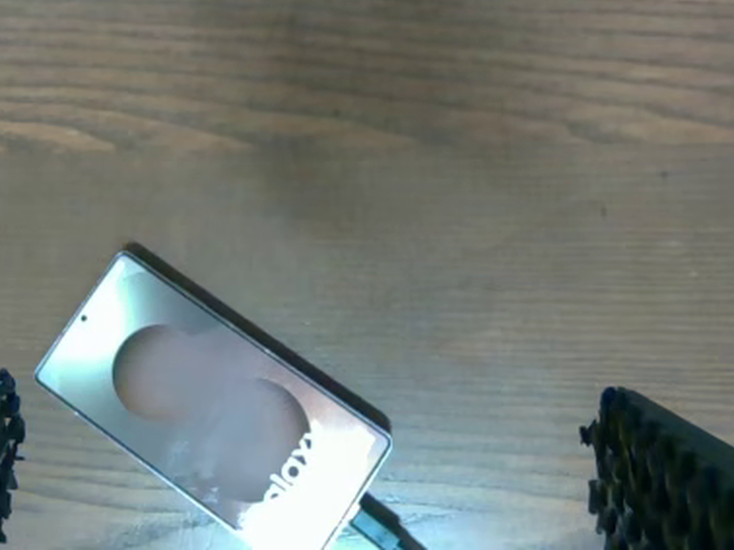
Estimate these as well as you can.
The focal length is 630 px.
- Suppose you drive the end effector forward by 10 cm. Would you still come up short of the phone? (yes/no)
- Yes.
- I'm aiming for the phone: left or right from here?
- Left.
